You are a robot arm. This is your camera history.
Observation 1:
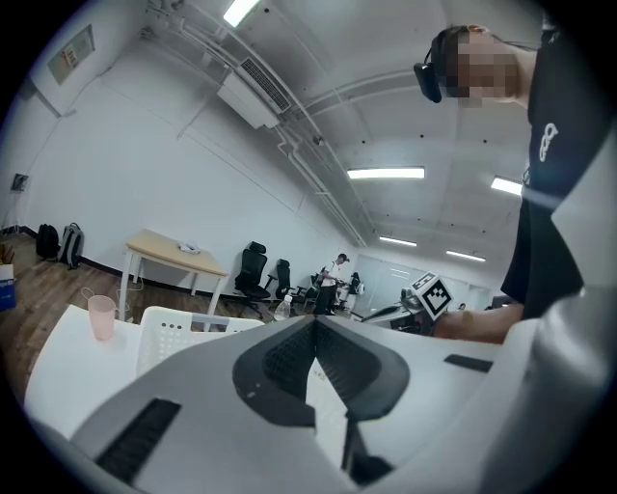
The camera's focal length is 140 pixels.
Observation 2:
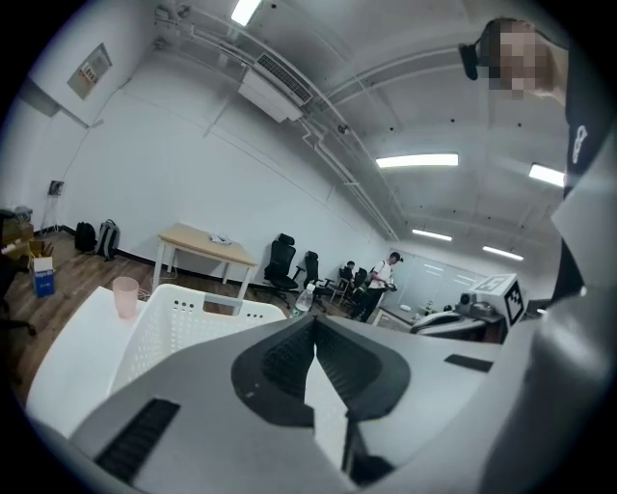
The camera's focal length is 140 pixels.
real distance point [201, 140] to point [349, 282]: 4.09 metres
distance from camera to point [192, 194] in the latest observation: 1.64 metres
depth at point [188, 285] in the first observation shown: 1.80 metres
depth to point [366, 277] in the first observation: 5.19 metres
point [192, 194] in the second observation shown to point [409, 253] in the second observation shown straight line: 6.05 metres
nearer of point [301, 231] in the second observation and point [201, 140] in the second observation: Point [201, 140] in the second observation
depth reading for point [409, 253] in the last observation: 4.64 metres
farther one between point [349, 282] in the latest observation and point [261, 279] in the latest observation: Point [349, 282] in the latest observation
